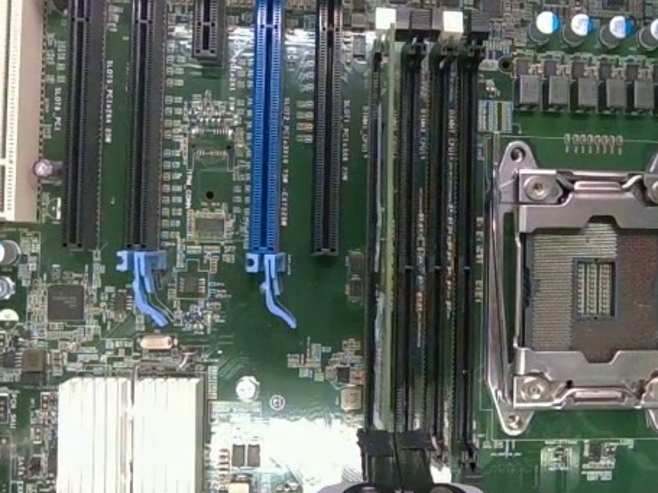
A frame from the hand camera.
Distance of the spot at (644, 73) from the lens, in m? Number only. 0.201
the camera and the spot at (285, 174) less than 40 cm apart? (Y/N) Y.
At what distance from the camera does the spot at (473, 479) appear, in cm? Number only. 19.9
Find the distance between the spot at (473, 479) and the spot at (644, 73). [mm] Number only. 160
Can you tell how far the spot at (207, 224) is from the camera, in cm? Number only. 20.1
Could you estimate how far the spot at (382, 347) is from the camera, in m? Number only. 0.198
